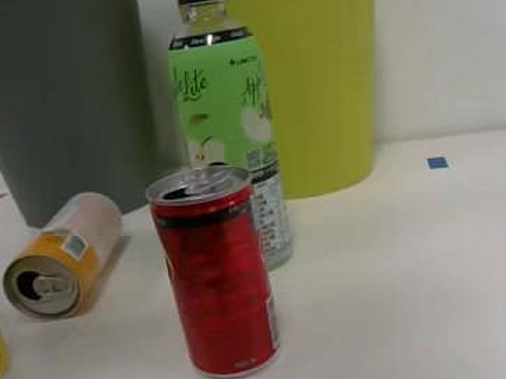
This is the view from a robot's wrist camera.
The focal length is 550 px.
(1) Not the length, the width: how wide is the short red silver-topped metal can at (217, 272), in millimetres?
Solution: 50 millimetres
(2) Depth-wise, the short red silver-topped metal can at (217, 272) or the green black-capped plastic bottle at (228, 114): which comes first?
Solution: the short red silver-topped metal can
(3) Looking at the slim cream-and-orange can at (64, 257), how wide is it, in millimetres?
Solution: 54 millimetres
